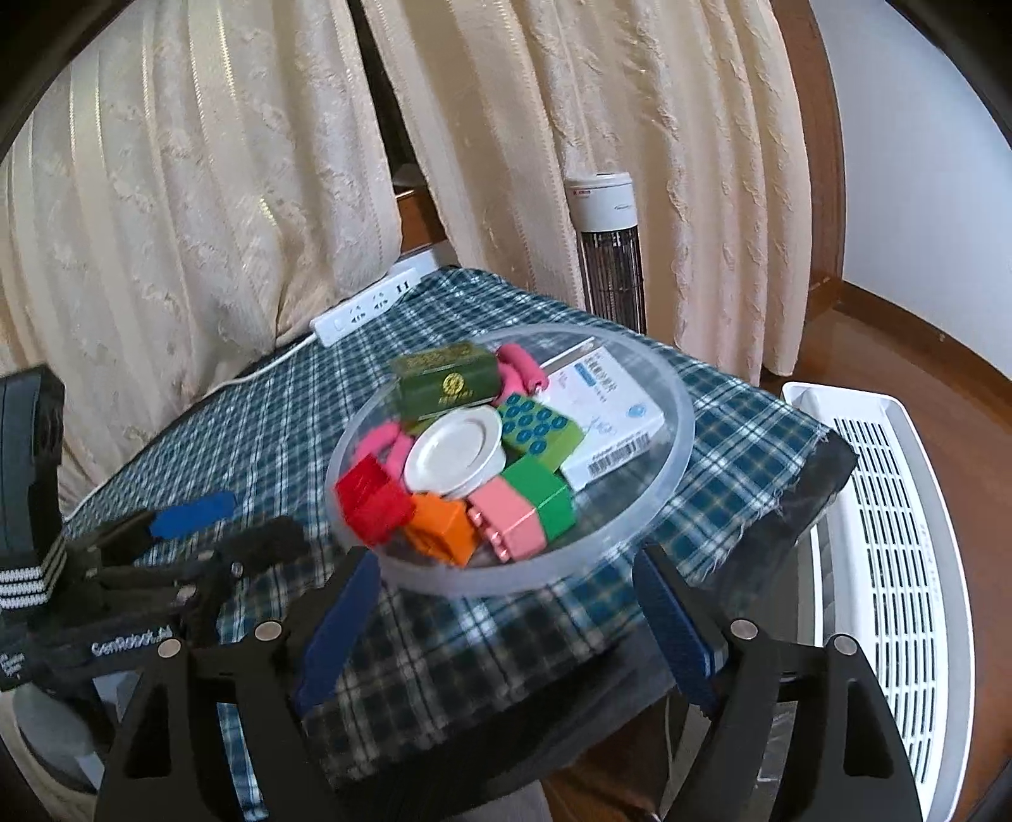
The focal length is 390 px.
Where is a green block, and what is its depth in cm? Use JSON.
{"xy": [536, 484], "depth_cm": 18.4}
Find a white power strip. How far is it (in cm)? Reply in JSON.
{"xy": [346, 318], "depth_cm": 51.4}
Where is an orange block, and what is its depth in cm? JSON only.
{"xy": [441, 529], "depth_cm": 17.6}
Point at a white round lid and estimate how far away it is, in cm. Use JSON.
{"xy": [458, 446], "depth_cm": 22.3}
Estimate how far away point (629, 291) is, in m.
0.669
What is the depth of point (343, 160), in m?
0.377
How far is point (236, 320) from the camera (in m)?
0.465
